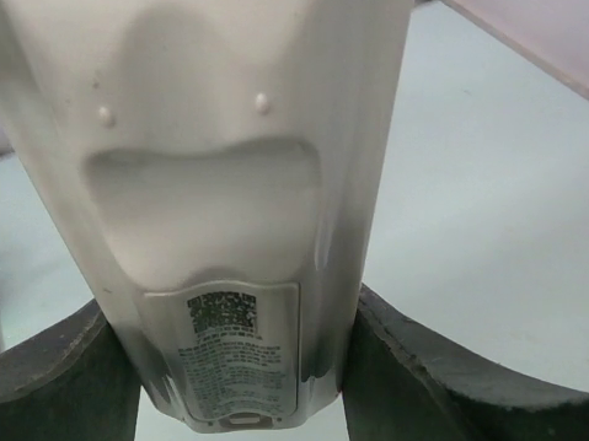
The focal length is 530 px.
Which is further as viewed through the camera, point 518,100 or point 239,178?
point 518,100

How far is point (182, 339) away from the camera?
3.79 inches

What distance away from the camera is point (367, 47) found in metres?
0.07

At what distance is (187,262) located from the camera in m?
0.08

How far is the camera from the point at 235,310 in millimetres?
91

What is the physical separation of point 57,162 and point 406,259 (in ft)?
1.58

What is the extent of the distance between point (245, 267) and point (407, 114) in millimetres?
610

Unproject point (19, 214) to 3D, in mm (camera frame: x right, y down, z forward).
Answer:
(-316, -7, 577)

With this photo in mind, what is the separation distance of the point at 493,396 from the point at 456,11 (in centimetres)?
83.8

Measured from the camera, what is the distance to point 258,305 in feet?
0.30

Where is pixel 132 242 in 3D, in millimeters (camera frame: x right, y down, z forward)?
(-24, 3, 76)

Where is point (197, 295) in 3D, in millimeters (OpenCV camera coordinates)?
(-16, 12, 86)

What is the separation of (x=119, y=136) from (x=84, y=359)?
0.04 metres

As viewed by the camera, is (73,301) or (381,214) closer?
(73,301)

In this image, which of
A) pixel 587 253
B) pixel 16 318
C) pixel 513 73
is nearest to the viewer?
pixel 16 318

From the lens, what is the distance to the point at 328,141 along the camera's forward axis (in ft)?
0.23

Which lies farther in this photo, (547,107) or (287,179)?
(547,107)

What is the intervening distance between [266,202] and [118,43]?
0.03m

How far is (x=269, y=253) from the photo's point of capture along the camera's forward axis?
0.268 ft

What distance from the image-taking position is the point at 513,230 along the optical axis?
1.789 ft

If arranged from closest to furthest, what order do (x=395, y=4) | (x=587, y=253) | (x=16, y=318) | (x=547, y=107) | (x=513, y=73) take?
(x=395, y=4) → (x=16, y=318) → (x=587, y=253) → (x=547, y=107) → (x=513, y=73)

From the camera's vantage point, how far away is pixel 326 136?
70 mm
